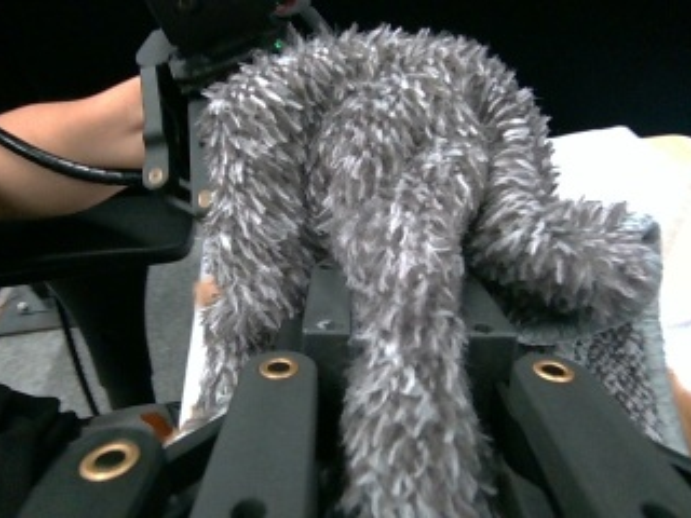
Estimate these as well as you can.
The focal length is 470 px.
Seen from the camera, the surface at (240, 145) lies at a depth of 9.2 centimeters.
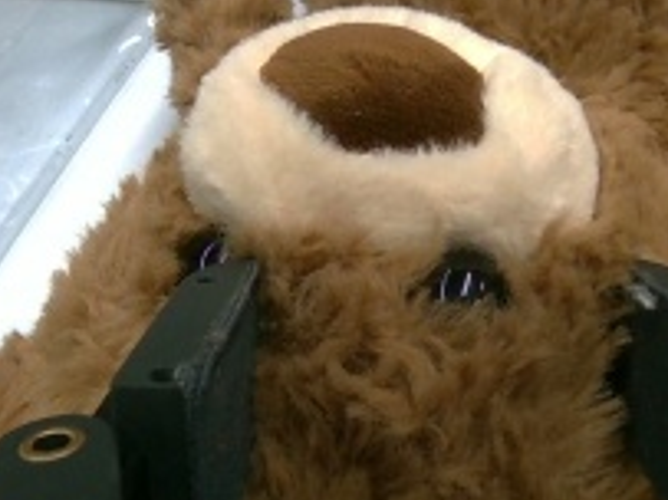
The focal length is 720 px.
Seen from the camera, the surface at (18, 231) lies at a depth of 24.9 centimeters.
